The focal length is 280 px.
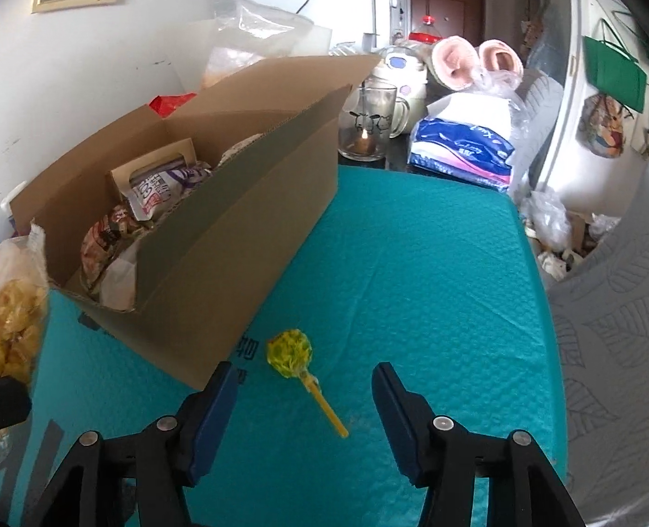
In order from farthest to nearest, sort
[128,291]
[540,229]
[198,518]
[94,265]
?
[540,229], [94,265], [128,291], [198,518]

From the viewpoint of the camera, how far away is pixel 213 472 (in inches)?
4.57

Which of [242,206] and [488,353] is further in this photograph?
[488,353]

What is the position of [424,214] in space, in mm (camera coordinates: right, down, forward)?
(100, -50, 269)

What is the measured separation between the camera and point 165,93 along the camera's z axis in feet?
2.004

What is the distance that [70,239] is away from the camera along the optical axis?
0.214m

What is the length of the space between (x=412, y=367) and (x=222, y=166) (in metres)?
0.151

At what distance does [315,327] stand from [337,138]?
6.58 inches

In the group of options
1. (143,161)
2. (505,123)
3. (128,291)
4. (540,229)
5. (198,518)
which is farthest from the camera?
(540,229)

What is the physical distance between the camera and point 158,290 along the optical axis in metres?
0.098

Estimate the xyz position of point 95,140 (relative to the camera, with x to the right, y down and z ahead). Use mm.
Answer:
(-252, -150, 221)

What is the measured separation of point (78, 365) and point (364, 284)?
0.801 ft

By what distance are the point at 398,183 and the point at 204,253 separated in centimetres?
24.7

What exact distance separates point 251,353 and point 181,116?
0.977 ft

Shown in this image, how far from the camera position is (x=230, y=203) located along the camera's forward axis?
0.125m

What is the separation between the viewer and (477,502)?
0.318 feet

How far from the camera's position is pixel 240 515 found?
99mm

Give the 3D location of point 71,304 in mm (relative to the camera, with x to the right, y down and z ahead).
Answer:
(-252, 34, 198)

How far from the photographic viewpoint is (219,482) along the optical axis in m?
0.113

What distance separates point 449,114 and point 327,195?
0.678 feet

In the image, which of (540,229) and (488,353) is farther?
(540,229)

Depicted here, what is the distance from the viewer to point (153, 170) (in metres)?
0.254

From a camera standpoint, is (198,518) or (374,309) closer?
(198,518)
